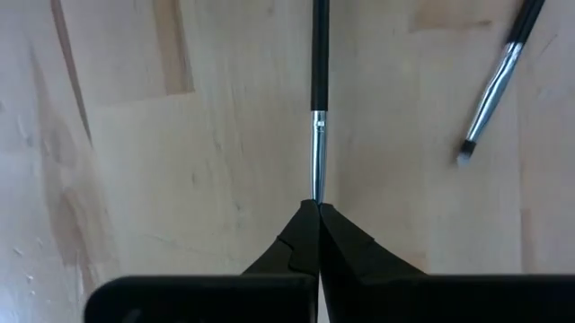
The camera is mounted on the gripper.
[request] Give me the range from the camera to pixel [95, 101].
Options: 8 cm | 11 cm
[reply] 11 cm
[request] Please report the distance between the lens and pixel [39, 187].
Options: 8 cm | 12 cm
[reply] 12 cm
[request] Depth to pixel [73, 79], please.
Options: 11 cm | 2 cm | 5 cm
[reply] 11 cm
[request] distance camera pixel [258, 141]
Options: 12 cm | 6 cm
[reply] 12 cm
